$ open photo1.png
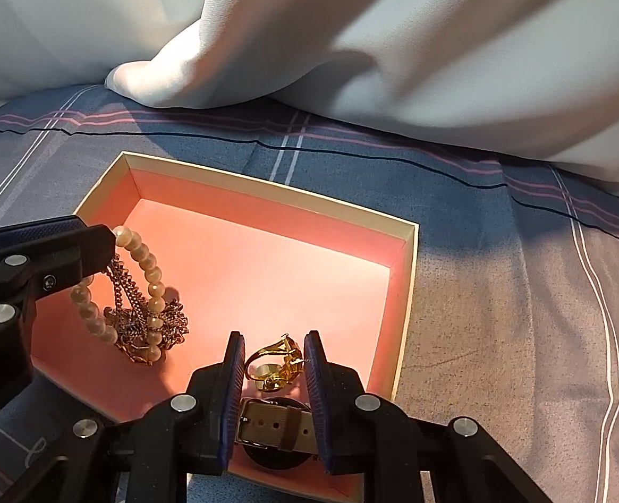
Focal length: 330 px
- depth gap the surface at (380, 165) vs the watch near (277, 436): 6.2 inches
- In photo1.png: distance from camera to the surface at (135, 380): 6.2 inches
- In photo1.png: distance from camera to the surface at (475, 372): 6.9 inches
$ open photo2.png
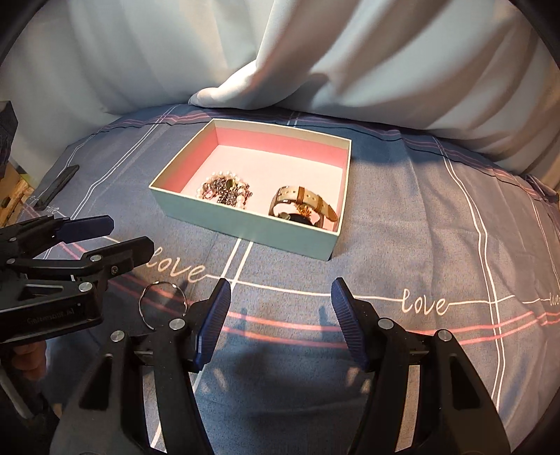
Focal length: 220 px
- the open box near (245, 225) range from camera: 7.8 inches
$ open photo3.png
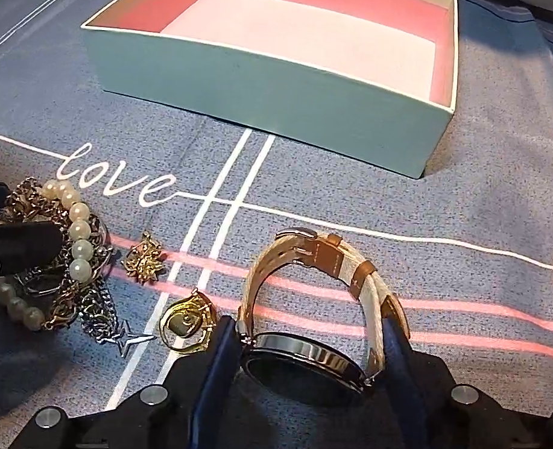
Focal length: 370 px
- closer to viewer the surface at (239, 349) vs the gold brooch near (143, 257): the surface at (239, 349)
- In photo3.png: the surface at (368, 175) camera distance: 6.9 inches
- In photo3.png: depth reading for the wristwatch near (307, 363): 3.9 inches
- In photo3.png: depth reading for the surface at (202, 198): 6.6 inches
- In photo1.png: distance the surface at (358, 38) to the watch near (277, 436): 7.9 inches
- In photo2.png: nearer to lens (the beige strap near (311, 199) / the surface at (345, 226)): the beige strap near (311, 199)
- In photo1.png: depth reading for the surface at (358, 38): 6.2 inches
